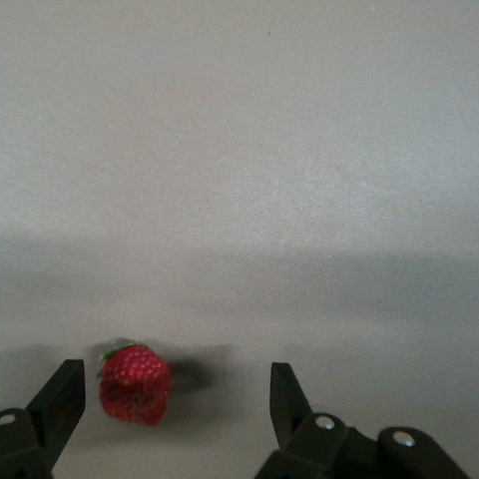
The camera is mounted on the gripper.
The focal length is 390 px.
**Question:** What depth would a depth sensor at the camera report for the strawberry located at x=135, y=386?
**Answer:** The depth is 6.3 inches.

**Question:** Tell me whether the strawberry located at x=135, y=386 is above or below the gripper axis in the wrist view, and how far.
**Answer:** It's 0.1 inches up.

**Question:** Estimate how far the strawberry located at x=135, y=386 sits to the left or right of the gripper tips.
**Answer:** 0.7 inches left, more or less.

